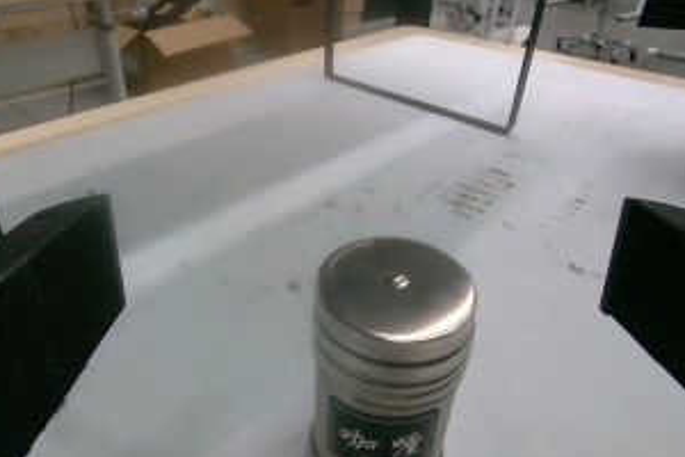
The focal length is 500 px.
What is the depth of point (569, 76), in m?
0.527
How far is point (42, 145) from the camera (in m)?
0.368
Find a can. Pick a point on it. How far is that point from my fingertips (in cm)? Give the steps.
Where the fingertips would meet: pixel (353, 228), depth ≈ 11.4 cm
Can: pixel (393, 350), depth ≈ 11.0 cm
Ahead = object depth - fingertip depth = 11.0 - 11.4 = -0.4 cm
Right of the fingertips ≈ 0.9 cm
Down from the fingertips ≈ 2.7 cm
Distance = √(ahead² + right² + down²) = √((-0.4)² + 0.9² + 2.7²) = 2.9 cm
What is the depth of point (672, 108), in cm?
45.4
